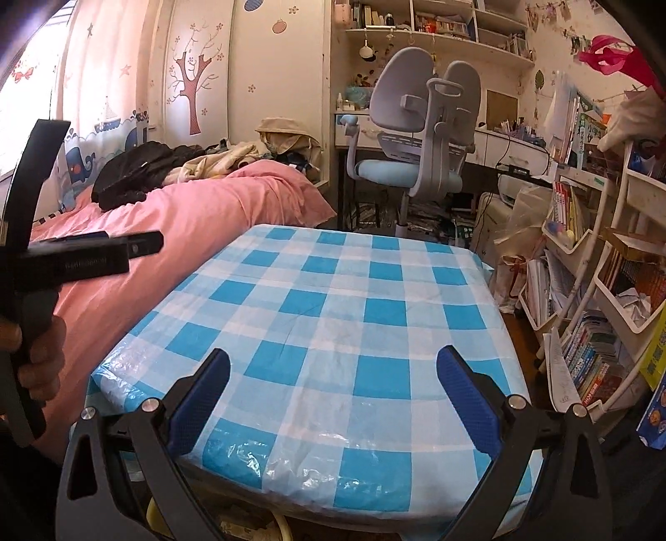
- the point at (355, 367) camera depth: 10 inches.
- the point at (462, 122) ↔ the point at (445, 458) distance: 32 inches.
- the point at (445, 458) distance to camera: 6 inches.
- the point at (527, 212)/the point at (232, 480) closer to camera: The point at (232, 480).
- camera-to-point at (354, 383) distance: 9 inches.
